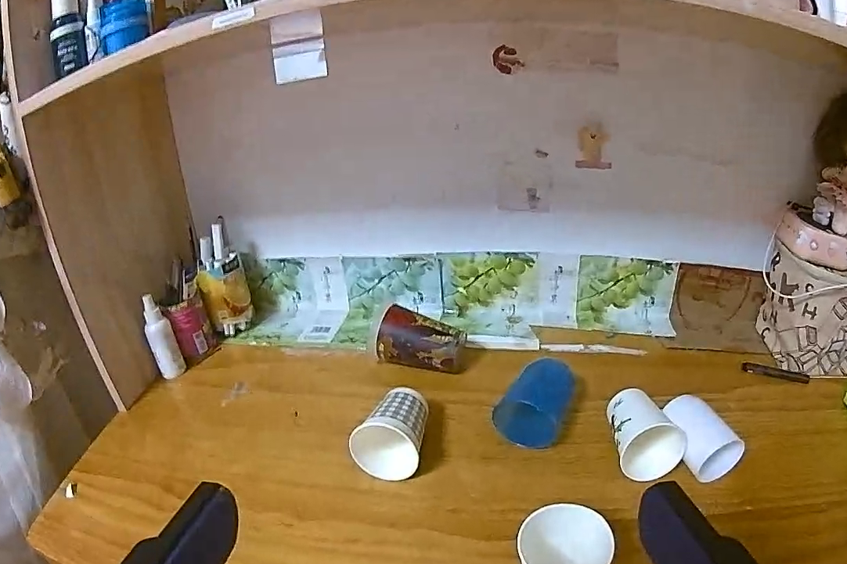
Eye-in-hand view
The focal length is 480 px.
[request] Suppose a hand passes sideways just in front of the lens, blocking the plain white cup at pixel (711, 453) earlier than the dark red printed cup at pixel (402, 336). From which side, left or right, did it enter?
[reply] right
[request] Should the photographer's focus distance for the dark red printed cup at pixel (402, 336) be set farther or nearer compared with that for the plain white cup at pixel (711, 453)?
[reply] farther
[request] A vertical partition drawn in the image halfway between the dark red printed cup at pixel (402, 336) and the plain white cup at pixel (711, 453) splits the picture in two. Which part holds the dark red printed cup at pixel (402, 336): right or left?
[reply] left
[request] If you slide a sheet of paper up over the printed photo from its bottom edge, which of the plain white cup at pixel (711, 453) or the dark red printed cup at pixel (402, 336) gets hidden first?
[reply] the plain white cup
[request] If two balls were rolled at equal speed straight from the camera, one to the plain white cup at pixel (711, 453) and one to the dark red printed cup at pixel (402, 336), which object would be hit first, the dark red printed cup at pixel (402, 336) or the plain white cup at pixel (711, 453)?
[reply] the plain white cup
